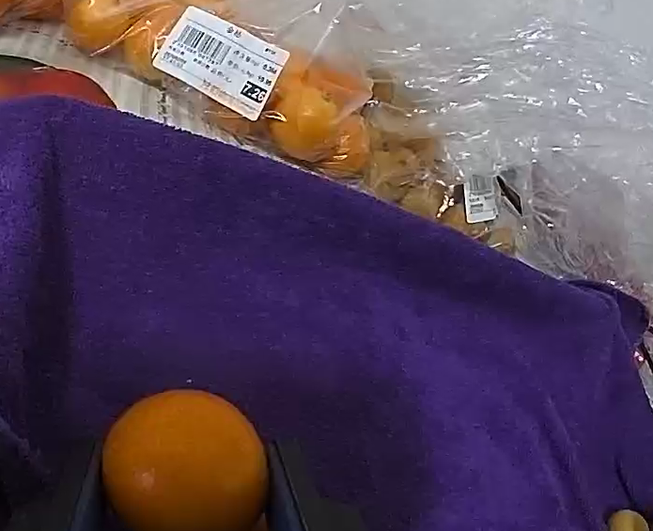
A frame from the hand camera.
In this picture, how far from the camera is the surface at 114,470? I'd say 97mm.
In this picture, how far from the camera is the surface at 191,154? I'd say 179mm.
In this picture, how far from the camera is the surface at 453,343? I'd say 254mm.
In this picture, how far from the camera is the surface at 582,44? I'd say 303mm.
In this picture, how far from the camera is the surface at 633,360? I'd say 306mm.
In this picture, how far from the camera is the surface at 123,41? I'd say 247mm.
